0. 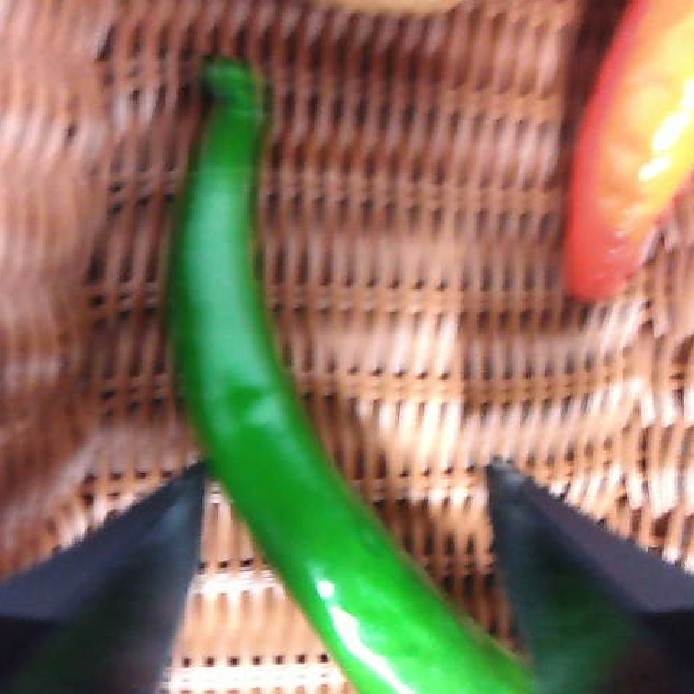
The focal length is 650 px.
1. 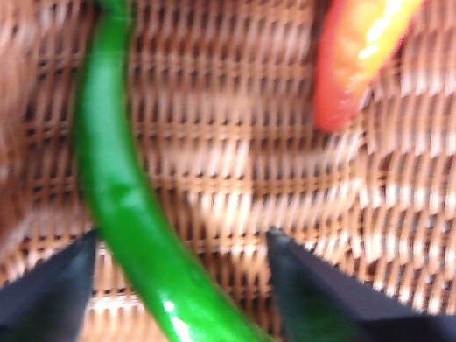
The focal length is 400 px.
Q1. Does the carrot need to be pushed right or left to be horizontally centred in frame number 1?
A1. Left

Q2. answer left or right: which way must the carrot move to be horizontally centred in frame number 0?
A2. Left

